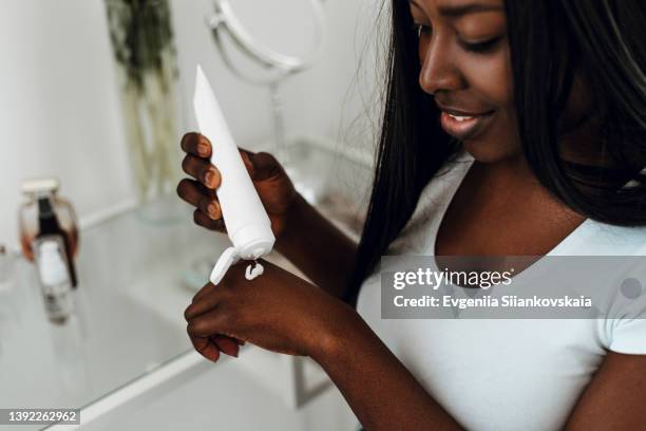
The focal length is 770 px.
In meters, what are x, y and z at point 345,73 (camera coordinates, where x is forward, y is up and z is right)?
(1.26, 0.23, 0.04)

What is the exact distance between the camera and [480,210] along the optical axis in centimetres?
72

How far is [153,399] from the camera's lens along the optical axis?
33.4 inches

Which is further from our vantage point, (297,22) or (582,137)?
(297,22)

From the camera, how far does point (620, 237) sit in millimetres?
604

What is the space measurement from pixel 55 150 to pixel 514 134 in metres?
0.73

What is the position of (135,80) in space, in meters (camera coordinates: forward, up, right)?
(1.02, 0.18, -0.25)

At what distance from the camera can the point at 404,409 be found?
622 mm

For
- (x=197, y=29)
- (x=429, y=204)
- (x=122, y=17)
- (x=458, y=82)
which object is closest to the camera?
(x=458, y=82)

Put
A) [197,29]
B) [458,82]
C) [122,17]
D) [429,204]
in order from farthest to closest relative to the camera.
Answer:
[197,29]
[122,17]
[429,204]
[458,82]

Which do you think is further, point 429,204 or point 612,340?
point 429,204

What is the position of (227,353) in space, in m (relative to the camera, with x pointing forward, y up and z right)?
(0.64, -0.11, -0.08)

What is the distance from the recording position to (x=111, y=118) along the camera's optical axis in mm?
1138

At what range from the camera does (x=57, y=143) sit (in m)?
1.09

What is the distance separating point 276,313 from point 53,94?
0.61 meters

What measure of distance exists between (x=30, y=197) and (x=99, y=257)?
14 centimetres

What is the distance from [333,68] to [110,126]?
38 centimetres

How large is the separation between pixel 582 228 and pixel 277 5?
586 millimetres

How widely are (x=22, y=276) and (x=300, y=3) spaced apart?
20.6 inches

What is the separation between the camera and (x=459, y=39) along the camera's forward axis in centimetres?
54

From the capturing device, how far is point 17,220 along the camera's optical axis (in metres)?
1.08

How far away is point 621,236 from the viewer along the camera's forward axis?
0.60m
